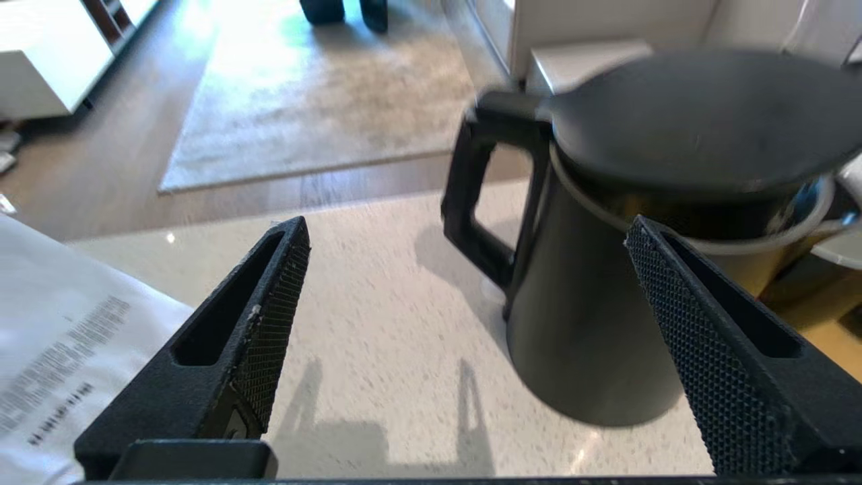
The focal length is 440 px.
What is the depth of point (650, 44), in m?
1.829
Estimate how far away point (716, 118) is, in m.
0.170
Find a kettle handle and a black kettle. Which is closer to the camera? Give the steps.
Kettle handle: at (501, 122), depth ≈ 22.2 cm
Black kettle: at (698, 140), depth ≈ 16.5 cm
Comparison: 16.5 < 22.2
Answer: black kettle
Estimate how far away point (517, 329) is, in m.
0.301
